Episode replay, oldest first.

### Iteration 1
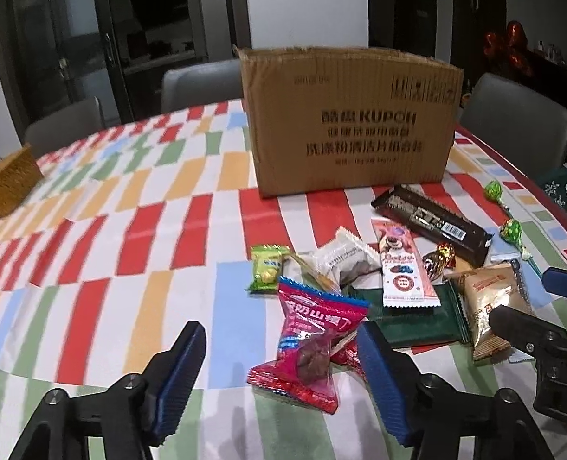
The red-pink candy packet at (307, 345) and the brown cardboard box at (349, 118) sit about 0.211 m from each other.
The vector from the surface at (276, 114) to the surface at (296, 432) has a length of 0.252 m.
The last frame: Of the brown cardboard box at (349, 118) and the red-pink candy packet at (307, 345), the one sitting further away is the brown cardboard box.
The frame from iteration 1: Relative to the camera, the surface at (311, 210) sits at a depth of 0.293 m.

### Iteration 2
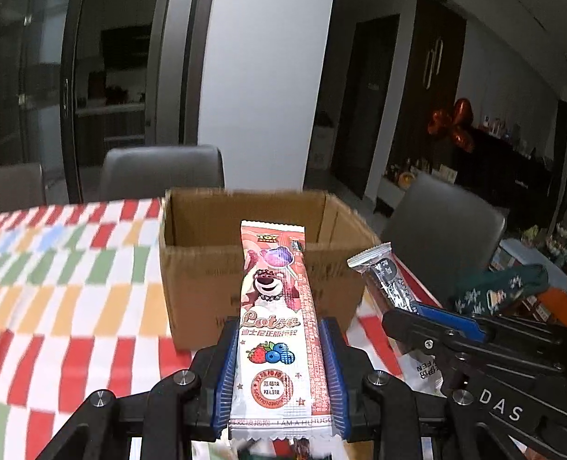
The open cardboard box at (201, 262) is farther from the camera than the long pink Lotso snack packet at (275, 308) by 0.131 m.
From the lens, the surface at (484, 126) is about 2.427 m away.
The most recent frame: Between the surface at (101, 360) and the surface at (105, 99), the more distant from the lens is the surface at (105, 99).

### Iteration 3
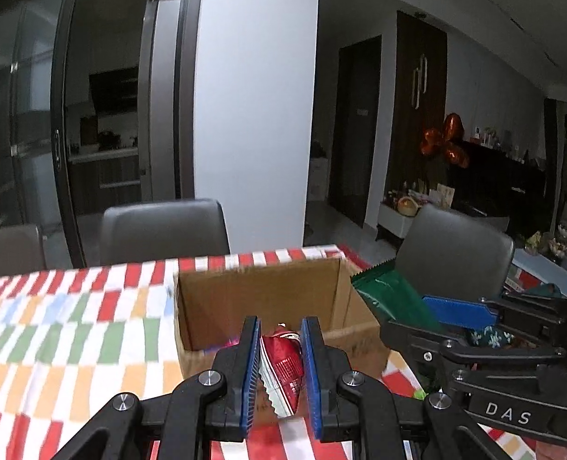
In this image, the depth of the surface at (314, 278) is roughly 0.397 m.
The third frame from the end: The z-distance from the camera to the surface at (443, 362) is 0.157 m.
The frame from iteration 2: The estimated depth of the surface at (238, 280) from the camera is 0.272 m.
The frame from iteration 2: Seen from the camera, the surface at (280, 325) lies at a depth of 0.111 m.
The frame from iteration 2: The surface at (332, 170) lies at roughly 3.730 m from the camera.
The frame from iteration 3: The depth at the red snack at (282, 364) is 0.116 m.
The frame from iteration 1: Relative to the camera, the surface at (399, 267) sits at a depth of 0.193 m.
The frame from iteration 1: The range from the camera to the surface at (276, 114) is 0.249 m.
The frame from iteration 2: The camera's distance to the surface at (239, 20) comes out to 1.088 m.
